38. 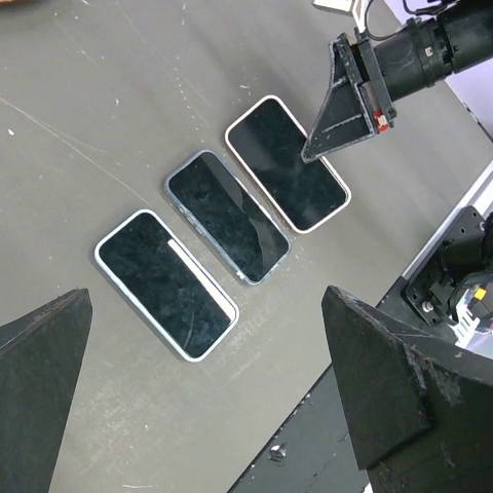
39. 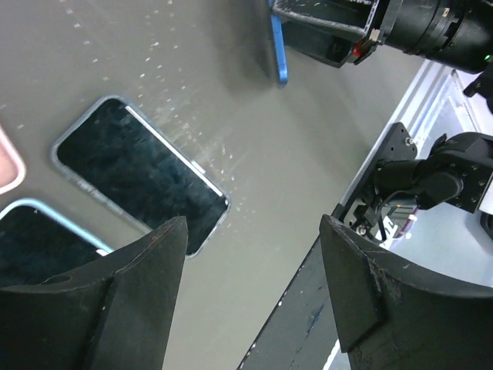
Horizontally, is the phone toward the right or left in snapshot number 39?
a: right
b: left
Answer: b
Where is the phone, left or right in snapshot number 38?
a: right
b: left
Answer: b
